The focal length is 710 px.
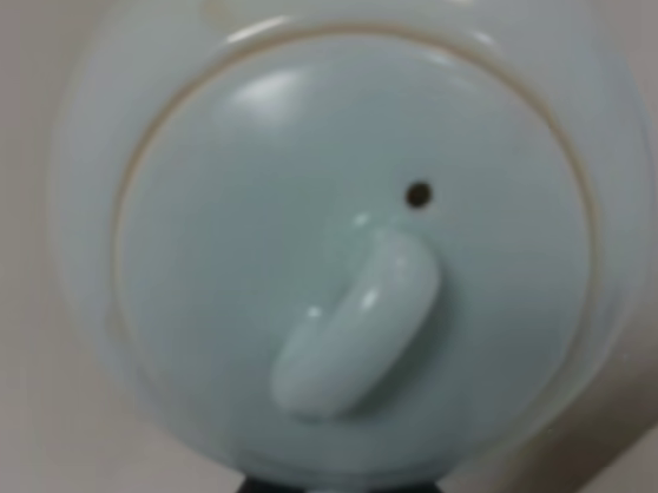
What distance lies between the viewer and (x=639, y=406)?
33.5 centimetres

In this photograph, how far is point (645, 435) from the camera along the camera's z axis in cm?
31.7

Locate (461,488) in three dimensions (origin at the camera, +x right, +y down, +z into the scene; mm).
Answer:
(66, 120, 353)

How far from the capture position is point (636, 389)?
0.341m

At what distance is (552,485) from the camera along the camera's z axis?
32.8cm

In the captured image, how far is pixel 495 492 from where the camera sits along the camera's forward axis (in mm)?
342

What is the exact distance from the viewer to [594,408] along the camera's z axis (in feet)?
1.133

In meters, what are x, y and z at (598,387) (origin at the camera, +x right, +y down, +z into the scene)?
(0.132, 0.069, 0.351)

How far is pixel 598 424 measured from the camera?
33.9 centimetres

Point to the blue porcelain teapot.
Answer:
(346, 211)

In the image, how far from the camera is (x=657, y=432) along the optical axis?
0.313 meters
